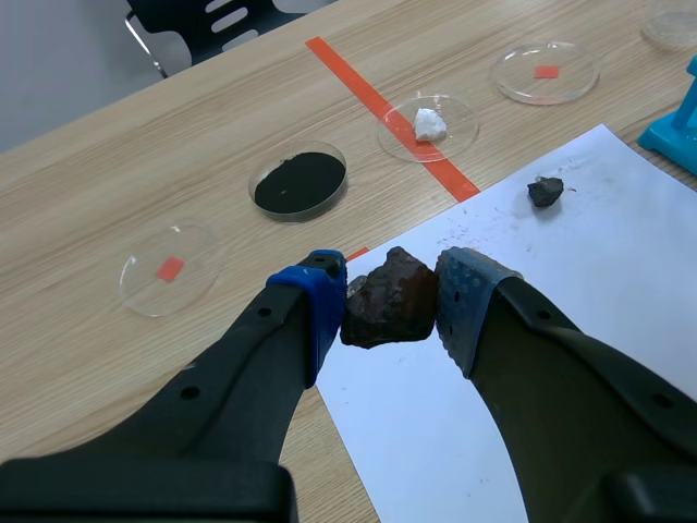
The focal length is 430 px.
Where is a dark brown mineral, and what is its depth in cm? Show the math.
Pixel: (390, 309)
Opposite edges: (384, 343), (403, 250)
Apparent size = √((403 - 384)² + (343 - 250)²) = 95 px
Physical size ≈ 3.2 cm
Distance = focal length × physical size / apparent size = 430 × 3.2 / 95 = 14.5 cm
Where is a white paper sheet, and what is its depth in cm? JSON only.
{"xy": [611, 253], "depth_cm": 28.9}
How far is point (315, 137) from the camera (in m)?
0.416
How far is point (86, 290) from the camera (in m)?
0.361
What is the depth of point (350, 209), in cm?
35.6
